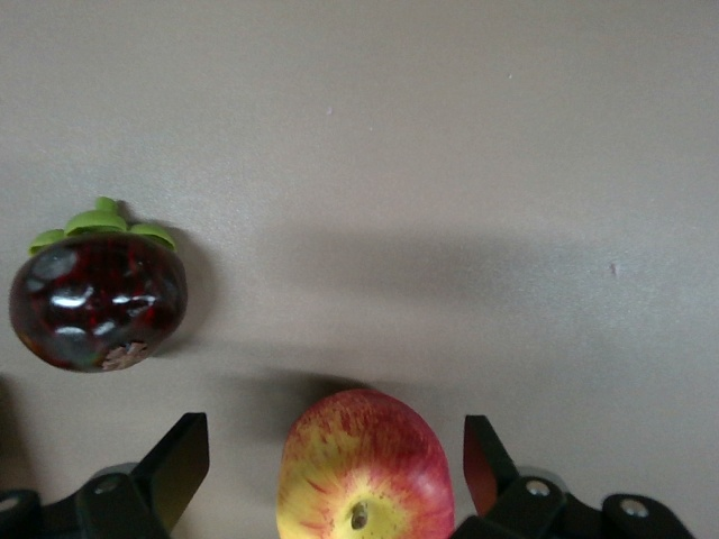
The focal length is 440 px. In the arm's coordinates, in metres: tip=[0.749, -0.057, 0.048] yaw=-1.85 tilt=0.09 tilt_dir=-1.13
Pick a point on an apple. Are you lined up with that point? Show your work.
Apple: at (365, 466)
Spot straight below the gripper: (335, 438)
Gap right in the picture: about 0.010 m
Gap up in the picture: about -0.005 m
Picture right, in the arm's axes = (cos(yaw), sin(yaw)) = (cos(-1.85), sin(-1.85)) = (-0.276, -0.961)
Picture up, in the arm's axes = (-sin(yaw), cos(yaw)) = (0.961, -0.276)
Move = gap right * picture right + gap up * picture up = 0.010 * (-0.276, -0.961) + (-0.005) * (0.961, -0.276) = (-0.008, -0.008) m
New position = tip + move = (0.749, -0.057) + (-0.008, -0.008) = (0.741, -0.065) m
Distance to move = sqrt((-0.008)^2 + (-0.008)^2) = 0.011 m
Lined up (within 0.02 m)? 0.011 < 0.02, so yes
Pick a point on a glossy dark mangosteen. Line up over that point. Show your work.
Glossy dark mangosteen: at (98, 298)
Spot straight below the gripper: (335, 438)
Gap right in the picture: about -0.084 m
Gap up in the picture: about 0.056 m
Picture right, in the arm's axes = (cos(yaw), sin(yaw)) = (cos(-1.85), sin(-1.85)) = (-0.276, -0.961)
Picture up, in the arm's axes = (-sin(yaw), cos(yaw)) = (0.961, -0.276)
Move = gap right * picture right + gap up * picture up = -0.084 * (-0.276, -0.961) + 0.056 * (0.961, -0.276) = (0.077, 0.065) m
New position = tip + move = (0.749, -0.057) + (0.077, 0.065) = (0.826, 0.008) m
Distance to move = sqrt(0.077^2 + 0.065^2) = 0.101 m
Lined up already (within 0.02 m)? 0.101 >= 0.02, so no
